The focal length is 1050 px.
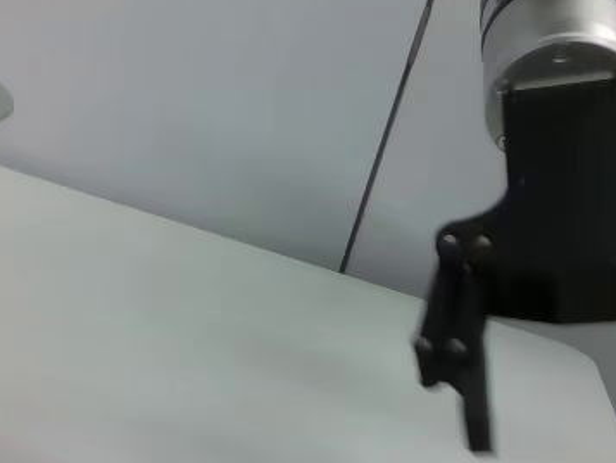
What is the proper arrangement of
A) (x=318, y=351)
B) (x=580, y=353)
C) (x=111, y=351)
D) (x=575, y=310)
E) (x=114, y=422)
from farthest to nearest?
(x=580, y=353) → (x=318, y=351) → (x=111, y=351) → (x=114, y=422) → (x=575, y=310)

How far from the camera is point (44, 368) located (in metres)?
0.550

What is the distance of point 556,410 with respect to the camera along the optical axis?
713 mm

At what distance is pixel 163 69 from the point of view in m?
0.855

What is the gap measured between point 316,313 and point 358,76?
8.16 inches

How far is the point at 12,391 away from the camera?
1.701 ft

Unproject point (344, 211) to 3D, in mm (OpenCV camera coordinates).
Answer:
(30, -16, 880)

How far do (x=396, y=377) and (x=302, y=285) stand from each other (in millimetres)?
140

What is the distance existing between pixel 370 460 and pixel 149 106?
410mm

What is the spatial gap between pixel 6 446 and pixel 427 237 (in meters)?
0.486

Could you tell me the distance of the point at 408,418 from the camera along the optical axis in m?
0.629

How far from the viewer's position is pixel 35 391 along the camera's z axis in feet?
1.724

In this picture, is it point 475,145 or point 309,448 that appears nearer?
point 309,448

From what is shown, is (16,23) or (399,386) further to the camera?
(16,23)

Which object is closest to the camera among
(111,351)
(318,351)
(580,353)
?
(111,351)

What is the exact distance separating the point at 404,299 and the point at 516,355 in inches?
3.86

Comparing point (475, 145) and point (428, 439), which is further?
point (475, 145)

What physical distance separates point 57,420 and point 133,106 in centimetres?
41.1

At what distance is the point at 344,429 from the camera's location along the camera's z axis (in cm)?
59.1

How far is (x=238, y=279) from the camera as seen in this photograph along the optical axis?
0.770 m

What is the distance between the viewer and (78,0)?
84.4 centimetres

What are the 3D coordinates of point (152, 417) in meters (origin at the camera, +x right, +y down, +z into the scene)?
(-0.080, 0.096, 0.537)

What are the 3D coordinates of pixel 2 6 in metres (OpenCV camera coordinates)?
(-0.247, -0.182, 0.849)
